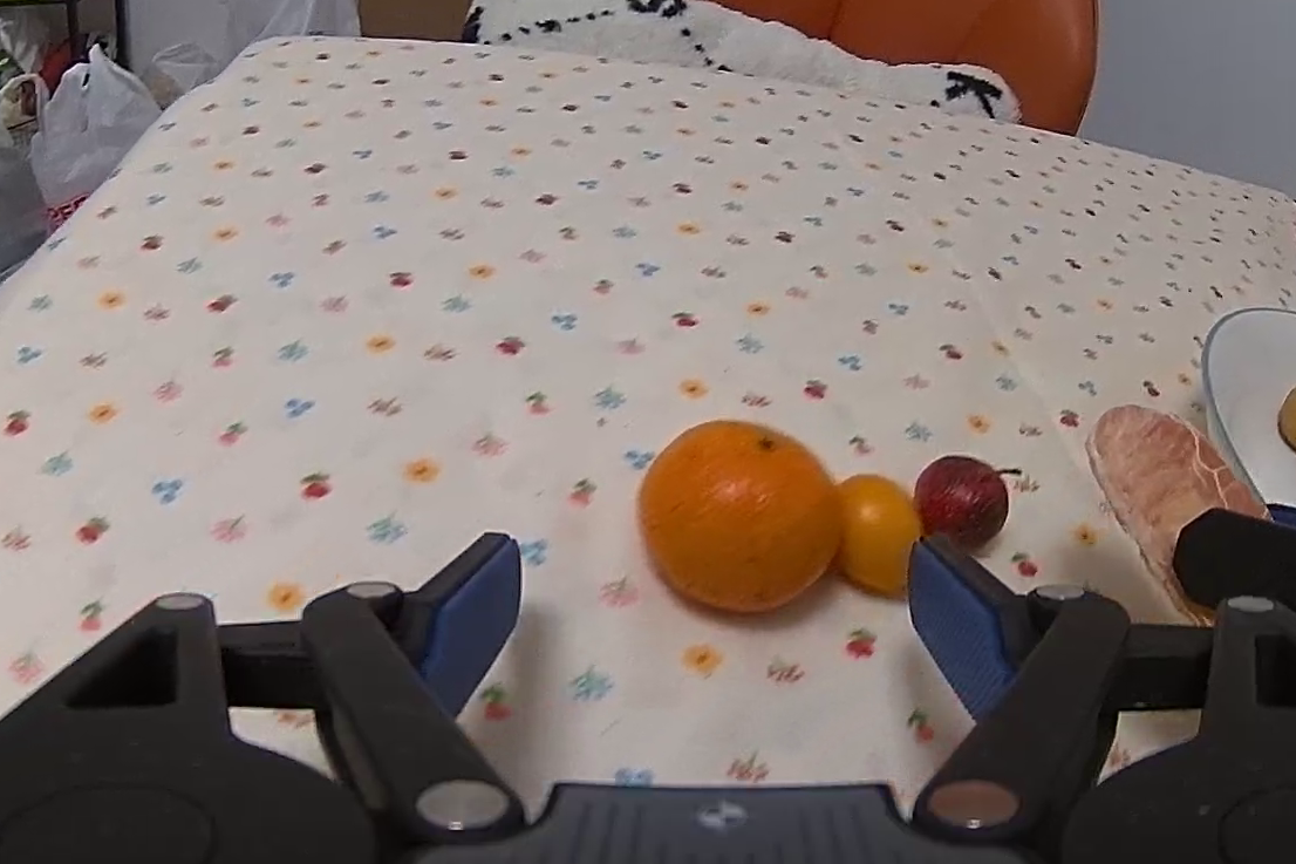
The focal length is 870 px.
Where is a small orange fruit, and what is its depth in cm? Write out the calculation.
Pixel: (880, 514)
Endpoints: (878, 476), (880, 594)
Size in pixels = sqrt((880 - 878)^2 + (594 - 476)^2) = 118 px
True size: about 2.8 cm
Depth = focal length * true size / size in pixels = 870 * 2.8 / 118 = 20.6 cm
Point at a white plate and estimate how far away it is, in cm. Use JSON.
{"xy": [1257, 355], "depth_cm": 28.2}
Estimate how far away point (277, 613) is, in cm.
15.8
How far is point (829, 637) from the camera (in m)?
0.187
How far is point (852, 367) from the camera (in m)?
0.271
